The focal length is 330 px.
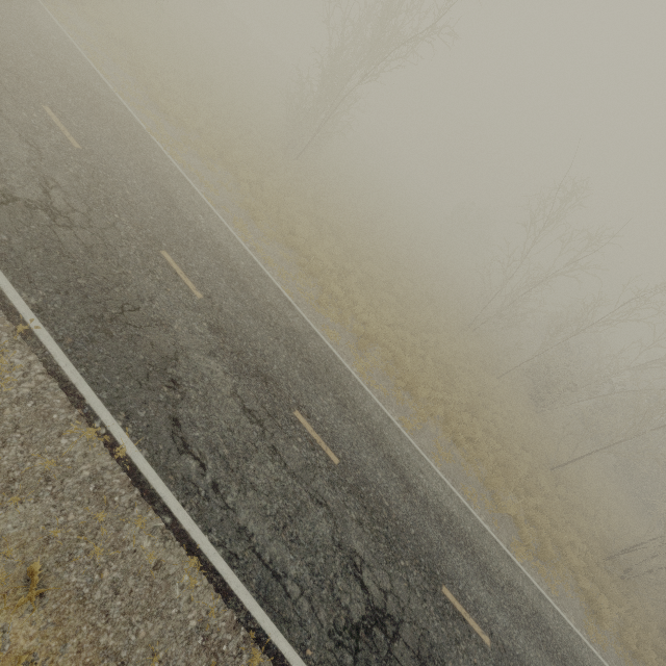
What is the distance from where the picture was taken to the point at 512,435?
60.2 feet

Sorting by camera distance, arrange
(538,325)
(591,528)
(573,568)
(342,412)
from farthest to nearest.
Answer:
(538,325) → (591,528) → (573,568) → (342,412)

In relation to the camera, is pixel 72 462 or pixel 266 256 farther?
pixel 266 256

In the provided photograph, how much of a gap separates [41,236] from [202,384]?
4.79 metres

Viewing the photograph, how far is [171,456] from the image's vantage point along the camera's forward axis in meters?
6.36

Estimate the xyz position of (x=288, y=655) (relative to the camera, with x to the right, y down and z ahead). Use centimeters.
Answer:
(-75, 549, 568)

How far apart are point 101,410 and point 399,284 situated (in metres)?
19.1

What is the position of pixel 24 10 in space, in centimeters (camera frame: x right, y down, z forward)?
(-1158, -1209, 1250)

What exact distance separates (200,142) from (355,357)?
40.0ft

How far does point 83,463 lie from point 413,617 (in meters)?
7.57

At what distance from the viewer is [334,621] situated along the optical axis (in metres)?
6.42

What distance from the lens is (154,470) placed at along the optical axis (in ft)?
19.9

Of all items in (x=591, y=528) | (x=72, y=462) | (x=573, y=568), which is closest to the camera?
(x=72, y=462)

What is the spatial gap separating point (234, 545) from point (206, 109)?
20.9 metres

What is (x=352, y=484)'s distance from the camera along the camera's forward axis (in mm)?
8680

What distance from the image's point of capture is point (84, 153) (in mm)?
9789

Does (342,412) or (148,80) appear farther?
(148,80)

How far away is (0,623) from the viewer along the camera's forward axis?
4.11m

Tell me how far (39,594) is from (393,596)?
6.58 m

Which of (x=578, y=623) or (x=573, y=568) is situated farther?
(x=573, y=568)

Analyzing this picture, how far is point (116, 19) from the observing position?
18.0m

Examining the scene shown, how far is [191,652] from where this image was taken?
5043mm
